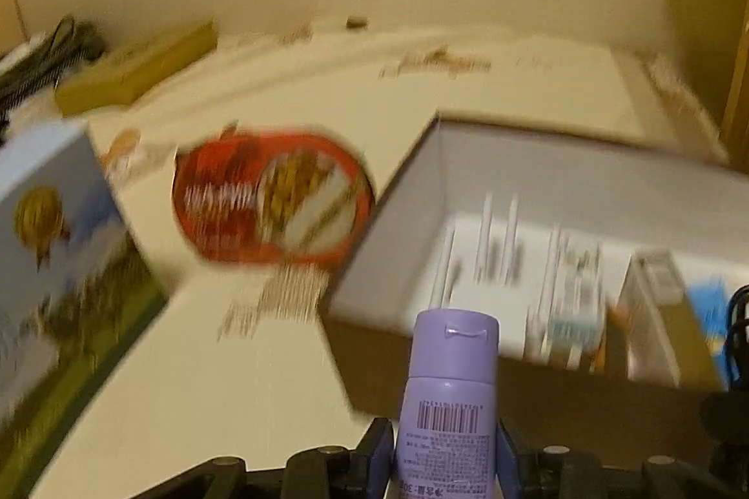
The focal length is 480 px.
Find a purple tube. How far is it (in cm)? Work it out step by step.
Location: (443, 482)
Endpoints: (398, 431), (494, 438)
Size in the image = sqrt((494 - 398)^2 + (438 - 431)^2) = 96 px
Physical size: about 2.8 cm
Depth = focal length * physical size / size in the image = 480 * 2.8 / 96 = 14.0 cm
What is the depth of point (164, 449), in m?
0.321
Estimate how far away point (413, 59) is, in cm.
81.6
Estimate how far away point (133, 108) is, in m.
0.777
